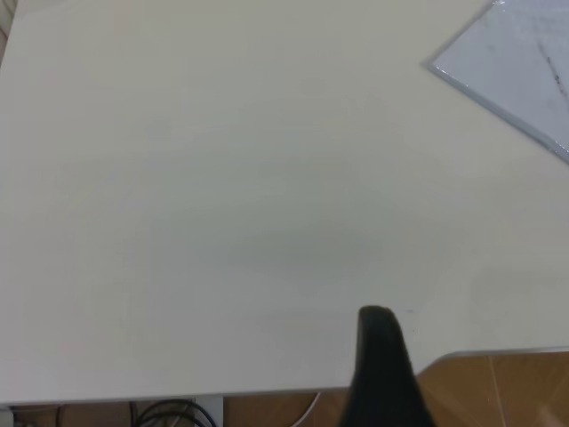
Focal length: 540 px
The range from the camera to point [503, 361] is 129cm.
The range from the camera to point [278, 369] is 45cm.
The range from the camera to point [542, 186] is 52cm.
